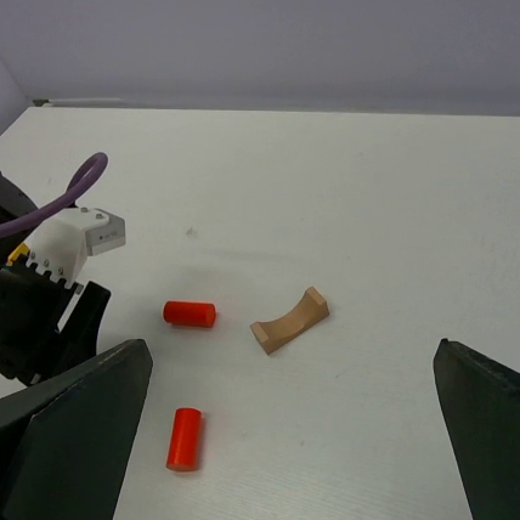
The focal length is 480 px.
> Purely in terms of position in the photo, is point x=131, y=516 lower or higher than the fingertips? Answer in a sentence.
In the photo, point x=131, y=516 appears lower than the fingertips.
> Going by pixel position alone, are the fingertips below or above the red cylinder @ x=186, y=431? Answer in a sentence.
In the frame, the fingertips are above the red cylinder @ x=186, y=431.
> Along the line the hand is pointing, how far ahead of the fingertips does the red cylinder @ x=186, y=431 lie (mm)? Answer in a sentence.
The along-axis distance from the fingertips to the red cylinder @ x=186, y=431 works out to 90 mm.
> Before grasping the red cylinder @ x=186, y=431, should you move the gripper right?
No
